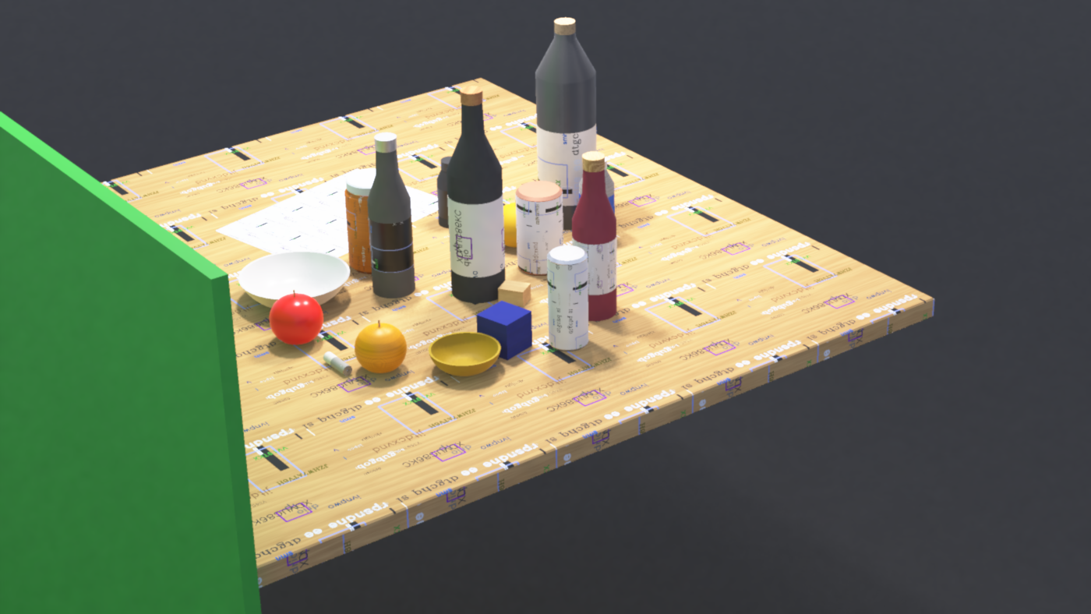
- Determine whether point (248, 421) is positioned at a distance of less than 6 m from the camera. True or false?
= True
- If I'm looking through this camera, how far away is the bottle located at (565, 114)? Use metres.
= 3.03
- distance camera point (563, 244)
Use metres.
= 3.07
